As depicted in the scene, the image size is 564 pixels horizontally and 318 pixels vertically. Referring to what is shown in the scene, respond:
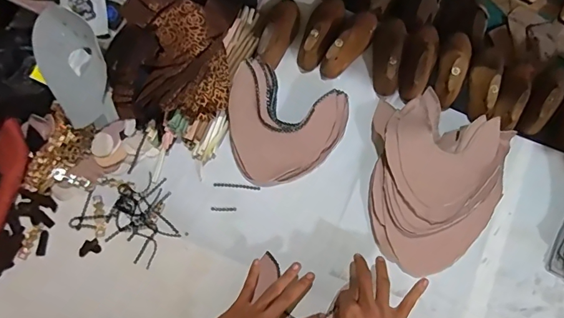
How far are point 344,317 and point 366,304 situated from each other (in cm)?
3.1

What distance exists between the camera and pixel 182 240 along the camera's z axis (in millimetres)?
623

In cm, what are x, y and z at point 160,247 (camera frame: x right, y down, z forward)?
(-17.9, 13.1, 62.0)

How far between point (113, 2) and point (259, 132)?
30.1 centimetres

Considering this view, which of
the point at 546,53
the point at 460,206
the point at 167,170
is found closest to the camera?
the point at 460,206

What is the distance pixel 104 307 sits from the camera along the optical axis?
23.11 inches

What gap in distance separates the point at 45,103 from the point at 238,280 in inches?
15.13

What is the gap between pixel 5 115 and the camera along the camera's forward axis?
63.4cm

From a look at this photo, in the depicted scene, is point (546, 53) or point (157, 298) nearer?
point (157, 298)

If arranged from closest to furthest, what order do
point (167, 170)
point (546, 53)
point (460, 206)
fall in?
point (460, 206) < point (167, 170) < point (546, 53)

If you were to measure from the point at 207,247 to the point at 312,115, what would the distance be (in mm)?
253

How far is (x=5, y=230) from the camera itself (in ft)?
2.04

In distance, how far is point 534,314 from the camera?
57.7 cm

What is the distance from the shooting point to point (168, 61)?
0.63 m

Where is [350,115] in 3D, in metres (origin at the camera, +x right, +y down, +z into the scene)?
(0.112, -0.069, 0.674)

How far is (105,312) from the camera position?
1.916 feet

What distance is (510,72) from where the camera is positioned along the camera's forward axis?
0.67 metres

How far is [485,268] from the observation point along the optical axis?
599 mm

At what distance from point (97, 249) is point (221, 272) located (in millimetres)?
184

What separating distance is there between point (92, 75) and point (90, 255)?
26.4cm

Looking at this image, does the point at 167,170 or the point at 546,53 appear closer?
the point at 167,170

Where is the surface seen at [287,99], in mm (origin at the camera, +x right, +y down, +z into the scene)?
(10, -96, 693)

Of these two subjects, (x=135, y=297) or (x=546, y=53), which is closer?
(x=135, y=297)
